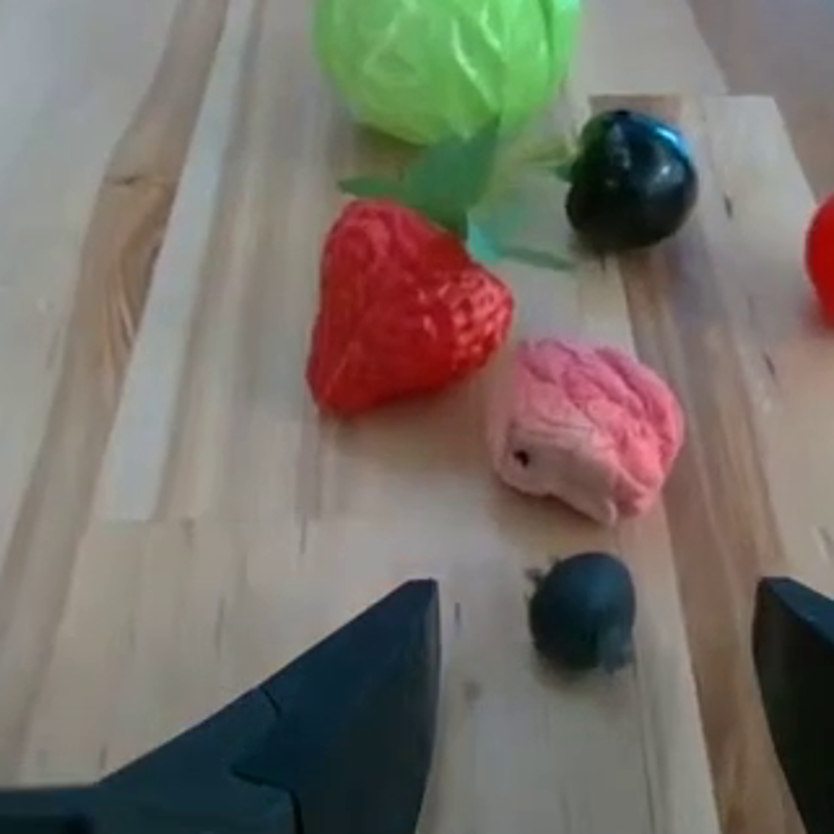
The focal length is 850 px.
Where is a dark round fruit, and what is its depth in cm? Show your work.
Pixel: (630, 198)
Opposite edges: (632, 113), (632, 248)
Apparent span = 248 - 113 = 135 px
Real span: about 2.4 cm
Depth = focal length * real span / apparent span = 850 * 2.4 / 135 = 15.1 cm
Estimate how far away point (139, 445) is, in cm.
13.2
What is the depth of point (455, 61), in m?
0.15
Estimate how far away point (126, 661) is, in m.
0.11
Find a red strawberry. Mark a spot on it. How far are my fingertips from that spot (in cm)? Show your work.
Where the fingertips would meet: pixel (609, 611), depth: about 10.9 cm
Red strawberry: pixel (417, 307), depth: about 12.3 cm
Ahead = object depth - fingertip depth = 12.3 - 10.9 = 1.4 cm
Right of the fingertips: about -2.7 cm
Down from the fingertips: about -4.2 cm
Total distance = sqrt(ahead^2 + right^2 + down^2) = sqrt(1.4^2 + (-2.7)^2 + (-4.2)^2) = 5.2 cm
